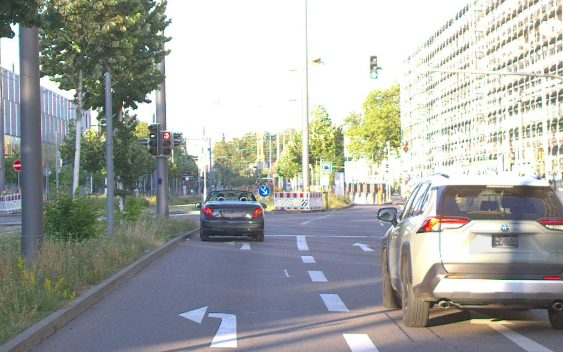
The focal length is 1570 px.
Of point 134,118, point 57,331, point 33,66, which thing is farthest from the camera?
point 134,118

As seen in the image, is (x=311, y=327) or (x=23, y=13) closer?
(x=311, y=327)

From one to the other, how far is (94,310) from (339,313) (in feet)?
9.65

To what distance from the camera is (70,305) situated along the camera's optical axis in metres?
17.7

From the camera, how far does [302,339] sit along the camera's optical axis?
15688mm

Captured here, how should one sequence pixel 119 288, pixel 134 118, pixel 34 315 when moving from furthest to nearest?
1. pixel 134 118
2. pixel 119 288
3. pixel 34 315

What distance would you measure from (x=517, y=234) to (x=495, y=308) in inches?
29.7

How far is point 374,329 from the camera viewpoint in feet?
55.5

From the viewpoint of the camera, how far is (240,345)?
15.0 m

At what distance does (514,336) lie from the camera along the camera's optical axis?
16.4 metres

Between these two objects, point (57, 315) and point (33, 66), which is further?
point (33, 66)

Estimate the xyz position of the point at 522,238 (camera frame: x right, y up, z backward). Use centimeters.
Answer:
(237, -61, -1547)

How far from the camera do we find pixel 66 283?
67.1 feet

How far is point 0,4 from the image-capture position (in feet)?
60.7

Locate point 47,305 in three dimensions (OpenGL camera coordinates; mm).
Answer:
(-2569, -1408, -17120)

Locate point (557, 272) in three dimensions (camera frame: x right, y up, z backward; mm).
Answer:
(2722, -944, -15504)

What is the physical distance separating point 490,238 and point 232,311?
454 centimetres

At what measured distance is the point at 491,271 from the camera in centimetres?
1545

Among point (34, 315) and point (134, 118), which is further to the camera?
point (134, 118)

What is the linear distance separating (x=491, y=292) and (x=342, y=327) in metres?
2.21

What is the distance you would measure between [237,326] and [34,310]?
2.22 meters

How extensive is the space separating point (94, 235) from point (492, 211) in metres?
13.8

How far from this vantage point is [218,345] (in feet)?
49.2
